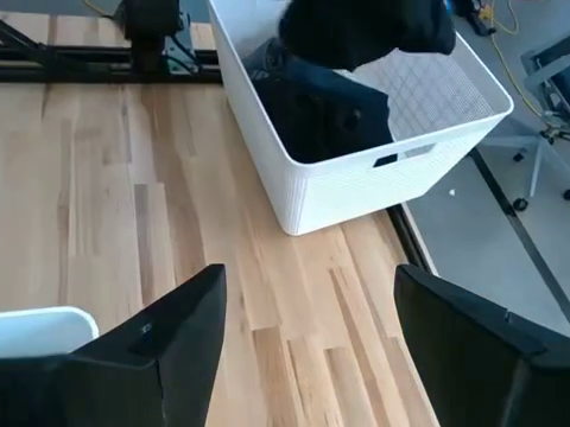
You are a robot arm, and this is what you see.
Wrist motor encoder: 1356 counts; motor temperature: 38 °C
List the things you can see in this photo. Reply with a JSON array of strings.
["white plastic basket", "dark clothes", "wooden tabletop", "black gripper fingers", "part of a pale container", "black rails", "yellow cable", "grey floor", "wheeled chair base"]
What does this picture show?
A white plastic basket holding dark clothes sits on a wooden tabletop, with two black gripper fingers in the foreground.
The surface at (429, 210) is how far from the camera?
~187.9 centimeters
Say the depth of the surface at (558, 103).
~172.2 centimeters
Of the surface at (116, 274) and the surface at (404, 80), which is a longer way from the camera?
the surface at (404, 80)
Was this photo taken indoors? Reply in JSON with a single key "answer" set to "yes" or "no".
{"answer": "yes"}
I want to know how far the dark clothes at (324, 113) is from the camera.
~52.7 centimeters
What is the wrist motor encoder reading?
The wrist motor encoder reads 1356 counts.
